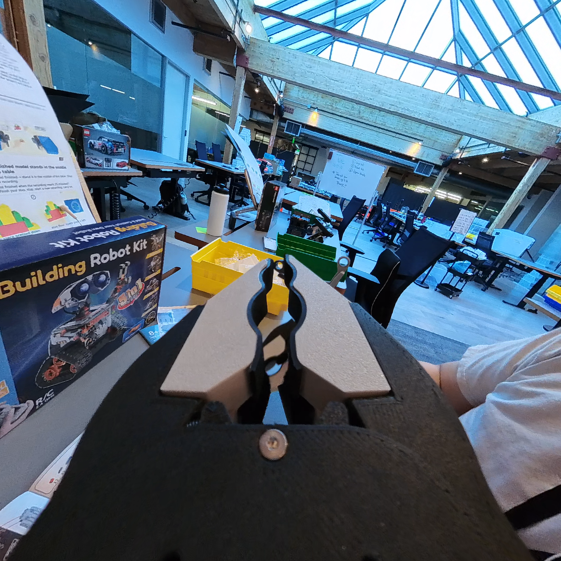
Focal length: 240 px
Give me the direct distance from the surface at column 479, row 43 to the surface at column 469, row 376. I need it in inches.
293.7 in

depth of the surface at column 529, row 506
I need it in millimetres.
257 mm

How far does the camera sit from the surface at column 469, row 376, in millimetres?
415 mm

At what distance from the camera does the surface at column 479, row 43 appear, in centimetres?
470.0 cm

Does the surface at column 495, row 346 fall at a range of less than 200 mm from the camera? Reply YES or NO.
NO

